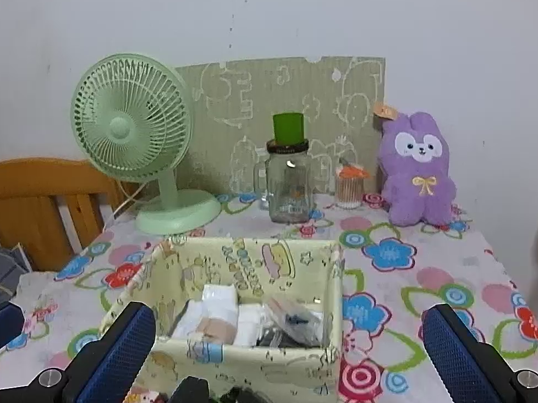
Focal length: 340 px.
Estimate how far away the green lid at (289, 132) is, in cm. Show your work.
Physical size ~ 5.4 cm
Endpoints: (288, 112), (290, 145)
Size in the image = sqrt((290 - 288)**2 + (145 - 112)**2) = 33 px
Depth = focal length * physical size / size in the image = 340 * 5.4 / 33 = 55.6 cm
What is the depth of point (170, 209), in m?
0.627
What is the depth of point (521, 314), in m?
0.340
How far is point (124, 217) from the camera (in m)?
0.657
